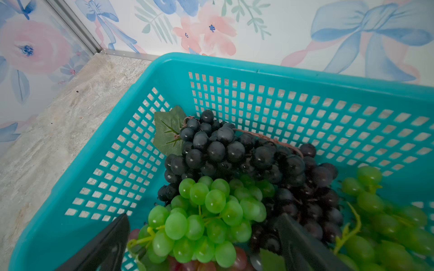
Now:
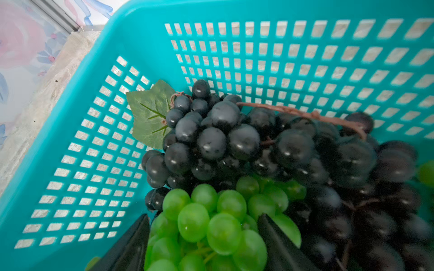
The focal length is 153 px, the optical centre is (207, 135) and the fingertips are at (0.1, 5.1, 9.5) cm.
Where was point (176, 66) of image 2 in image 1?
[190, 98]
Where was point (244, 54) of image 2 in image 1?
[239, 98]
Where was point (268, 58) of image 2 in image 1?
[253, 103]
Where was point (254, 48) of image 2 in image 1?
[245, 96]
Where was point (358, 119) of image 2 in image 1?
[306, 147]
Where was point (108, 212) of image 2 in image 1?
[125, 201]
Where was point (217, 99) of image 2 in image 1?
[217, 124]
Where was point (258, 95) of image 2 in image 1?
[246, 125]
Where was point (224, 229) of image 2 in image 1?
[216, 197]
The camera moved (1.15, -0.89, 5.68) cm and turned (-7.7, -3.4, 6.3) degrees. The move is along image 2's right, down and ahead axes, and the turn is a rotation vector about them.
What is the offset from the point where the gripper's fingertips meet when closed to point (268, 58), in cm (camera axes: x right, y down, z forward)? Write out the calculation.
Match in image 1: (253, 103)
Lens distortion: small, but non-square pixels can throw off triangulation
Depth: about 12.0 cm
Right of the camera: about 4.8 cm
Down from the camera: about -5.6 cm
Offset = (right, down, depth) - fingertips = (4.8, -5.6, 12.0) - (0.1, 5.1, 9.5) = (4.7, -10.7, 2.5) cm
Would the fingertips close on that exact spot? no
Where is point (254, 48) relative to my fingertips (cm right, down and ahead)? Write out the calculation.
Match in image 1: (245, 96)
Lens distortion: small, but non-square pixels can throw off triangulation
Depth: about 11.7 cm
Right of the camera: about 3.6 cm
Down from the camera: about -6.2 cm
Offset = (right, down, depth) - fingertips = (3.6, -6.2, 11.7) - (0.1, 5.1, 9.5) = (3.5, -11.3, 2.2) cm
Would the fingertips close on that exact spot? no
